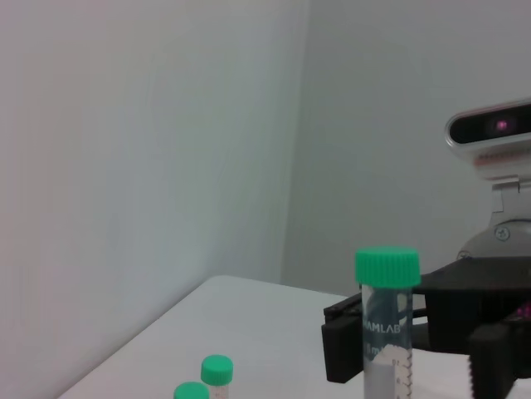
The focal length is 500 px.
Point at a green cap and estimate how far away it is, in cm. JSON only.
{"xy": [216, 367], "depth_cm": 34.1}
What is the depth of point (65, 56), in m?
0.450
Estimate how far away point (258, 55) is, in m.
0.844
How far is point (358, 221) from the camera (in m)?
1.085
